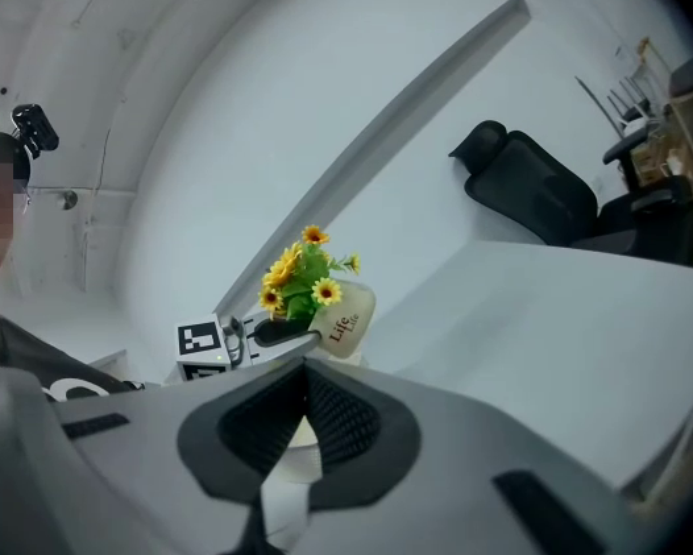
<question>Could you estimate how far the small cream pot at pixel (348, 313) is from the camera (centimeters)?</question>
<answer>about 26.8 cm</answer>
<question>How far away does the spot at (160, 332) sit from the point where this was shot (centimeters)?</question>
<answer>about 132.1 cm</answer>
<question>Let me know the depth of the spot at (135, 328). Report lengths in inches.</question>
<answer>about 57.7 in</answer>
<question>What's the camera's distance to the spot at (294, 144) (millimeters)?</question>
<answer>about 804 mm</answer>
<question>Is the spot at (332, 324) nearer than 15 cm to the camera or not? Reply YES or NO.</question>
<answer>NO</answer>
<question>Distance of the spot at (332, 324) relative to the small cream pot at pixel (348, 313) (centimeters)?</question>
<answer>about 2.8 cm</answer>
